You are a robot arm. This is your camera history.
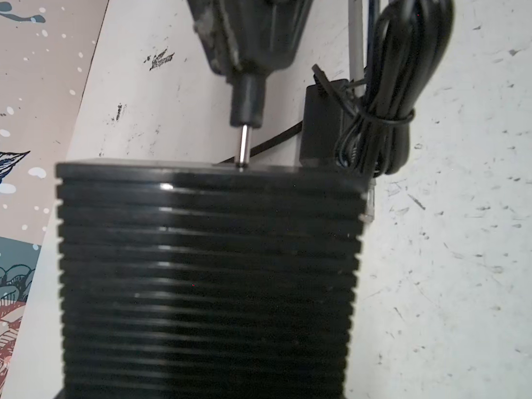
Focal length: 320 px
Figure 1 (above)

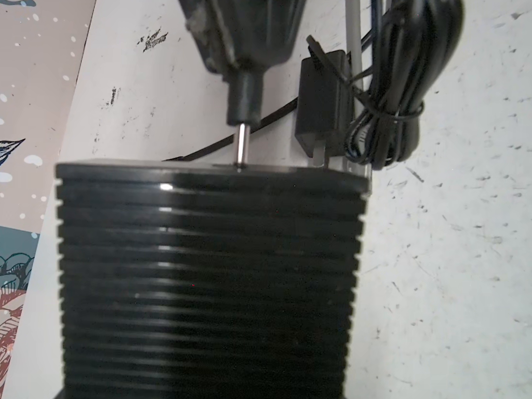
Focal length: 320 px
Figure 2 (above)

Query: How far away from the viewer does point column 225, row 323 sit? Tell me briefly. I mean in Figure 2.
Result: Estimated at 70 mm.
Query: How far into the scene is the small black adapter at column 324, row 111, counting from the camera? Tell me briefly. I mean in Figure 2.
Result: Somewhere near 212 mm.
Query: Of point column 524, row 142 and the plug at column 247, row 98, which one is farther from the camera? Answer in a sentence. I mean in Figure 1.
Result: Point column 524, row 142 is deeper.
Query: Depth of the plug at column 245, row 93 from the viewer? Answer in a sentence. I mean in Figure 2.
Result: It's about 76 mm away.
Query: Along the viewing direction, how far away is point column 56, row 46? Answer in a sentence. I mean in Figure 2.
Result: Point column 56, row 46 sits about 538 mm away.
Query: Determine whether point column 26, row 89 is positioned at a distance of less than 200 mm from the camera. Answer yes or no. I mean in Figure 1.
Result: no
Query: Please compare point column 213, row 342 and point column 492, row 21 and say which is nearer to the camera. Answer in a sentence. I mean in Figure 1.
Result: It's point column 213, row 342.
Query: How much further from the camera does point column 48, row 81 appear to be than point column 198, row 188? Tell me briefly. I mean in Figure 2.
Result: 455 mm behind.
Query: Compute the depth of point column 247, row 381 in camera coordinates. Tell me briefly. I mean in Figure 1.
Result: Estimated at 72 mm.
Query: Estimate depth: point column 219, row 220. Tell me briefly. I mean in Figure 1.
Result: 68 mm from the camera.
